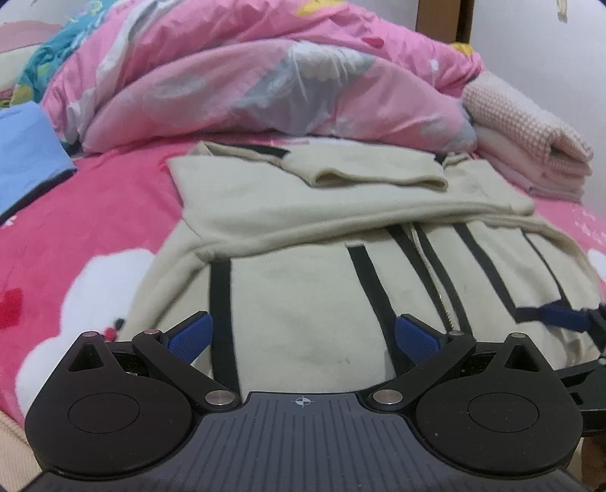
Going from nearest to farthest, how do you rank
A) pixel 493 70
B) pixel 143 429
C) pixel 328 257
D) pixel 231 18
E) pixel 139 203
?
pixel 143 429 < pixel 328 257 < pixel 139 203 < pixel 231 18 < pixel 493 70

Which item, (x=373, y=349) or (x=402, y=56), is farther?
(x=402, y=56)

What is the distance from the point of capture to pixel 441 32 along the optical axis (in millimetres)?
1564

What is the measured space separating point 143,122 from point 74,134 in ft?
0.554

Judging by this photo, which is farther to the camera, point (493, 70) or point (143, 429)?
point (493, 70)

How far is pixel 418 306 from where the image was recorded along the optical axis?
18.2cm

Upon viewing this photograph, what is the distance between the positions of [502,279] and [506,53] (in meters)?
1.875

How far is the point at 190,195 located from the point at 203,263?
8.7 cm

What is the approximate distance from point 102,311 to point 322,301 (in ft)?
0.508

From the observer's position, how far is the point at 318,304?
177 millimetres

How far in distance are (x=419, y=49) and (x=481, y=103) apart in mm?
196

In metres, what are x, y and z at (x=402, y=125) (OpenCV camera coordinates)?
(0.169, -0.215, 0.431)

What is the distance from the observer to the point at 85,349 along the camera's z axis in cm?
6.9

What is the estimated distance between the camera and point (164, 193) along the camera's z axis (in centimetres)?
27.2

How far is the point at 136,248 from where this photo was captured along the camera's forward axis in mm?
208

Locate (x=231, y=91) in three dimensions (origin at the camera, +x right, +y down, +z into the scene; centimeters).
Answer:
(-11.5, -25.2, 39.0)

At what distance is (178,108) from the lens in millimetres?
386

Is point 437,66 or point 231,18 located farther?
point 437,66

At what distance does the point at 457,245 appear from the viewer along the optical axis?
231 mm

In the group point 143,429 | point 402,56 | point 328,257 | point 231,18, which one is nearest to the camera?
point 143,429

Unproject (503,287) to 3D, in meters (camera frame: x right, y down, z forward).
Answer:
(0.170, 0.032, 0.196)

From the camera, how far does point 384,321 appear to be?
0.561 feet

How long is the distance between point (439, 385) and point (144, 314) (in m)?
0.157
